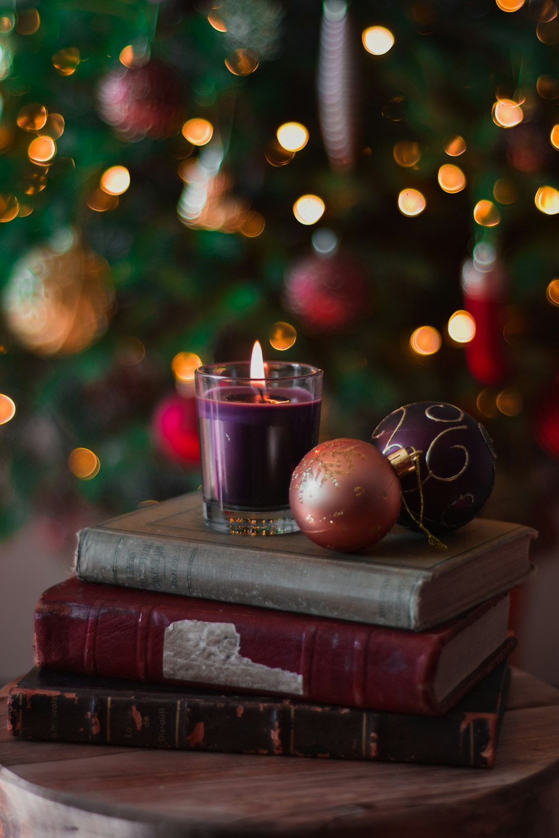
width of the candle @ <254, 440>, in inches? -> About 2.4 inches
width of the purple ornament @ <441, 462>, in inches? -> About 2.7 inches
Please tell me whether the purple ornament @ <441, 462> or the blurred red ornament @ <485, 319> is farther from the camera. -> The blurred red ornament
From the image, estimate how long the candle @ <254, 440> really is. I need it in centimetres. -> About 10.0 centimetres
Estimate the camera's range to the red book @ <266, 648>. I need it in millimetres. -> About 622 millimetres
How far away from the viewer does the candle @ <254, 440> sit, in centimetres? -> About 66.6 centimetres
